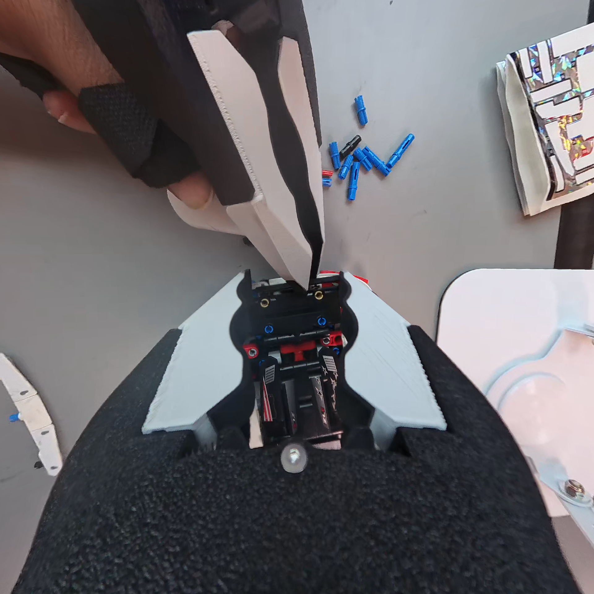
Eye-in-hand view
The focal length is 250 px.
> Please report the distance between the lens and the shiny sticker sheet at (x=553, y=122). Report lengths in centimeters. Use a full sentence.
Relative to the camera, the shiny sticker sheet at (x=553, y=122) sits at a depth of 16.2 centimetres.
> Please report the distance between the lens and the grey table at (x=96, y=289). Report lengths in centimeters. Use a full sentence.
Relative to the camera, the grey table at (x=96, y=289) sits at a depth of 17.0 centimetres.
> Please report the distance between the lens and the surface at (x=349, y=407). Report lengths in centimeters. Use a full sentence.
Relative to the camera, the surface at (x=349, y=407) sits at a depth of 7.2 centimetres.
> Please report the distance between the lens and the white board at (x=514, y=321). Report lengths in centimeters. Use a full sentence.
Relative to the camera, the white board at (x=514, y=321) sits at a depth of 19.4 centimetres.
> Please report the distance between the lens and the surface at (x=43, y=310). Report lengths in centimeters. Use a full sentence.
Relative to the camera, the surface at (x=43, y=310) sits at a depth of 17.0 centimetres.
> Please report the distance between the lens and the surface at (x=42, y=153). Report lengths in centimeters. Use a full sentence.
Relative to the camera, the surface at (x=42, y=153) sits at a depth of 15.4 centimetres.
